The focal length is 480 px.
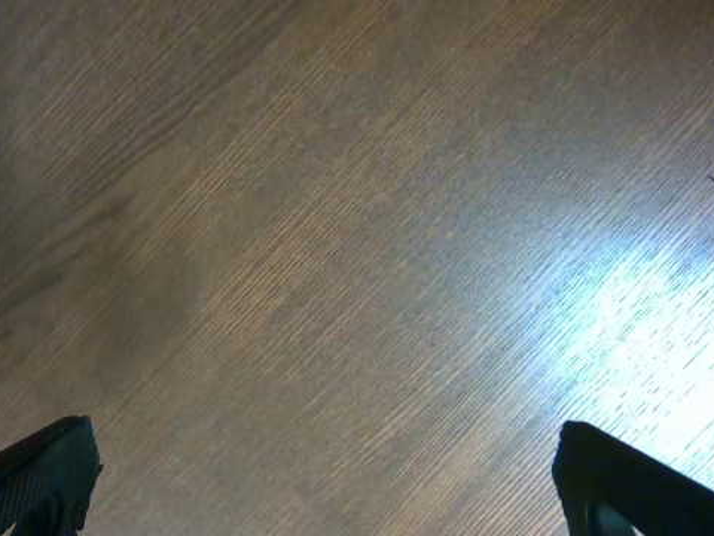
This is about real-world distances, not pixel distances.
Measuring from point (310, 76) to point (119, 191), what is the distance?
0.392 ft

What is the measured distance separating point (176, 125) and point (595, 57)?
22.3 cm

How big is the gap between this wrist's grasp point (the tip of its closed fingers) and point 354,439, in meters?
0.175

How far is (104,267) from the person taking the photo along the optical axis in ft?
0.829

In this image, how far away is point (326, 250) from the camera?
0.256 meters

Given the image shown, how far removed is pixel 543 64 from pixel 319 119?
0.120 m

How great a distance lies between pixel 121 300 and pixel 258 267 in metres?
0.077

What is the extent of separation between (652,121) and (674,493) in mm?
245

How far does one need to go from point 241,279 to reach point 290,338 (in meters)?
0.041

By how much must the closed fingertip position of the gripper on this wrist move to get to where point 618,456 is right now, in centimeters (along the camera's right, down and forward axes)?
(4.8, -0.5, -1.6)

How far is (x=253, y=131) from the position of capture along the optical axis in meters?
0.254

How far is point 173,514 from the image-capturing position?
0.257 metres

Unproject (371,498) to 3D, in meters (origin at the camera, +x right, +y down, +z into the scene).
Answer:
(0.007, 0.124, 0.261)

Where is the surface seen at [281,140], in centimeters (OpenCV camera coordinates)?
(-4.0, -6.8, 25.4)

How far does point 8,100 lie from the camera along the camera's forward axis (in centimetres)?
24.9

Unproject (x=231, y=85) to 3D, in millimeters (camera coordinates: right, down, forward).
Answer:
(-68, -97, 252)

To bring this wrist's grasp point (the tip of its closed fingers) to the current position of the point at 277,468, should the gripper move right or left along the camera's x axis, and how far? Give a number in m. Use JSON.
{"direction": "left", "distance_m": 0.036}

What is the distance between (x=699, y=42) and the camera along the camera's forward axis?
26.0cm

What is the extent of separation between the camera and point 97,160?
251 mm

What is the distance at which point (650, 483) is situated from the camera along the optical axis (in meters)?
0.072

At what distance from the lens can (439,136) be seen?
10.11 inches

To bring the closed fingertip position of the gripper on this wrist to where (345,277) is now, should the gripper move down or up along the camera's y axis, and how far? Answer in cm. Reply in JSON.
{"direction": "up", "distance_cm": 2.9}
